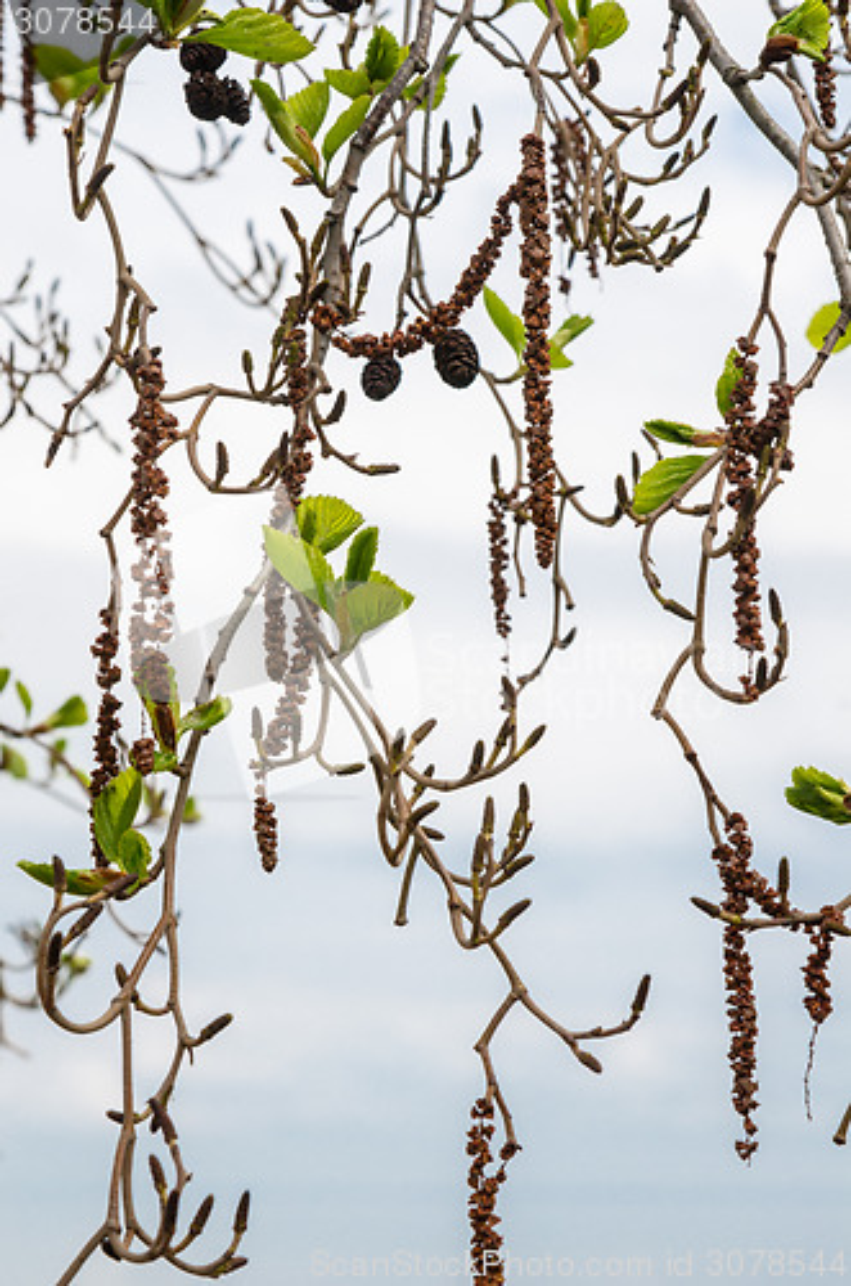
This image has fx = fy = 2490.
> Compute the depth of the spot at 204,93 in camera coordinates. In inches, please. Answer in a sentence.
Seen from the camera, the spot at 204,93 lies at a depth of 38.2 inches.
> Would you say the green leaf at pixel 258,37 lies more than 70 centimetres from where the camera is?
Yes.
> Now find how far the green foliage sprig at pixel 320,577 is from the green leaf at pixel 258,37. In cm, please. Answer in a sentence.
The Euclidean distance from the green leaf at pixel 258,37 to the green foliage sprig at pixel 320,577 measures 20.4 centimetres.
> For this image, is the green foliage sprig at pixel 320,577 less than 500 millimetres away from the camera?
No.
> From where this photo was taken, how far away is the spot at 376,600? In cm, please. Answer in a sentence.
The camera is separated from the spot at 376,600 by 84.8 centimetres.
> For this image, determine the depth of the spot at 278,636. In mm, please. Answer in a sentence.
The estimated depth of the spot at 278,636 from the camera is 853 millimetres.
